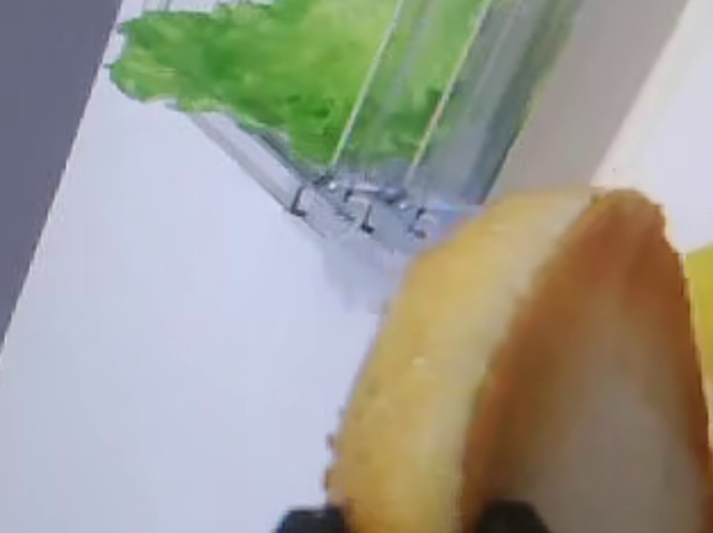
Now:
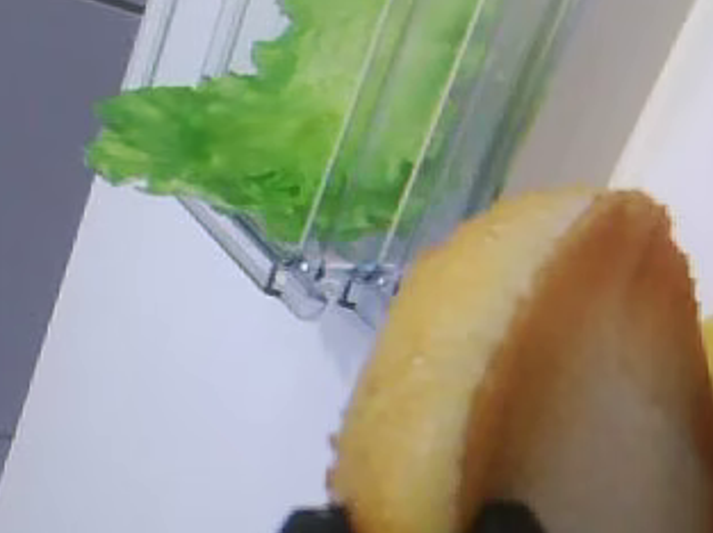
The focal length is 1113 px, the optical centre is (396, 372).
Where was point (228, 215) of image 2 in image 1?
[256, 134]
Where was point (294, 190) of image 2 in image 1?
[323, 112]
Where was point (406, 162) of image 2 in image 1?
[433, 90]
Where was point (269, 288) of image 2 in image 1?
[294, 208]
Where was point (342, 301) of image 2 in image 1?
[364, 226]
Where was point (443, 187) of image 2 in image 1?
[468, 118]
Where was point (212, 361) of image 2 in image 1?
[211, 295]
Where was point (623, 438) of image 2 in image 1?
moved
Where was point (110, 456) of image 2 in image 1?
[100, 389]
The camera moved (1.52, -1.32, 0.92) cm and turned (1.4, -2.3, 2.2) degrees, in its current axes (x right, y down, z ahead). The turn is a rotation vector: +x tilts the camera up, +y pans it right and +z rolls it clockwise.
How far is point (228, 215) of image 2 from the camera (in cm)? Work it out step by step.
Match in image 1: (256, 134)
Lens distortion: small
With the camera's turn undone = (256, 134) rotated by (-1.4, 2.3, -2.2) degrees = (293, 168)
Parallax in x = 293 - 228 = 65 px
Pixels from centre = 293 - 396 = -103 px
Depth = (focal length · move right - pixels from centre · move ahead) / parallax = (1113 · 1.52 - (-103) · 0.92) / 65 = (1691.76 - (-94.76)) / 65 = 1786.52 / 65 = 27.5 cm
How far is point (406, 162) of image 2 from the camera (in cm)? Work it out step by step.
Match in image 1: (433, 90)
Lens distortion: small
With the camera's turn undone = (433, 90) rotated by (-1.4, 2.3, -2.2) degrees = (467, 116)
Parallax in x = 467 - 406 = 61 px
Pixels from centre = 467 - 396 = 71 px
Depth = (focal length · move right - pixels from centre · move ahead) / parallax = (1113 · 1.52 - 71 · 0.92) / 61 = (1691.76 - 65.32) / 61 = 1626.44 / 61 = 26.7 cm
